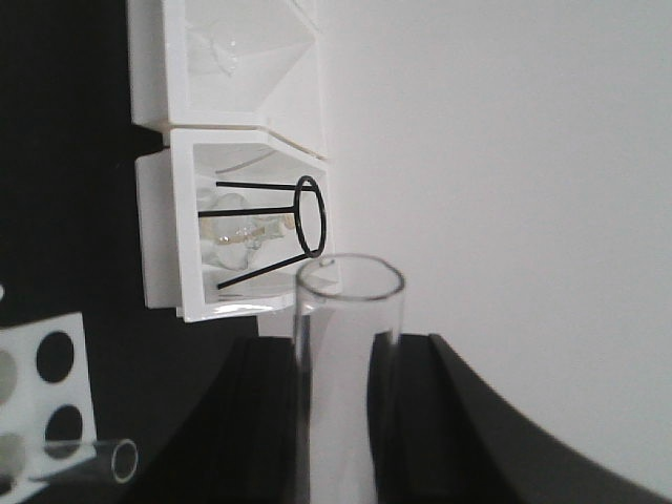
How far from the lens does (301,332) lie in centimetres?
10.6

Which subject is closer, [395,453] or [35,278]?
[395,453]

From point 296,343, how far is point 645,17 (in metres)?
0.602

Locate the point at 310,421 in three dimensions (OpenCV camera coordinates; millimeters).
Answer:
(-5, 36, 102)

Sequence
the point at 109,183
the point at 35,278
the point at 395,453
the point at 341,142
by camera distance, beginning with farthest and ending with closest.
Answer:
1. the point at 341,142
2. the point at 109,183
3. the point at 35,278
4. the point at 395,453

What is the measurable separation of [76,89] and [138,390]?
0.231 meters

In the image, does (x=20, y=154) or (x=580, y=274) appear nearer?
(x=20, y=154)

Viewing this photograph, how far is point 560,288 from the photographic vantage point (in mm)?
565

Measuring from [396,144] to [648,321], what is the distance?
0.327 m

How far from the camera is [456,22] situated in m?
0.591

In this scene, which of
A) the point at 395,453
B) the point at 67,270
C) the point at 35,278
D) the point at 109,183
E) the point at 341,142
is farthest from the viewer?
the point at 341,142

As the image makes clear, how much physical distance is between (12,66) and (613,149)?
54.2cm

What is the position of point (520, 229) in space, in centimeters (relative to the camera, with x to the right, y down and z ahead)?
(20.3, -0.7, 57.5)

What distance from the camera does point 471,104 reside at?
587mm

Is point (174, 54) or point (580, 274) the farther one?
point (580, 274)

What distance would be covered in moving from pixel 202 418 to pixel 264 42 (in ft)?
1.946

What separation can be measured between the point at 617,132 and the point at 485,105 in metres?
0.138

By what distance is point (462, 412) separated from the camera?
0.086 metres

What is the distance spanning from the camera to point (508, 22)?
22.75 inches

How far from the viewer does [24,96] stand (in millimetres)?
331

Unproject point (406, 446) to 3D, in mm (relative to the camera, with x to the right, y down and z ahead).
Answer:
(11, 34, 84)

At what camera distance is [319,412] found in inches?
4.06

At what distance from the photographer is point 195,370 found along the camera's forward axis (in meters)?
0.505
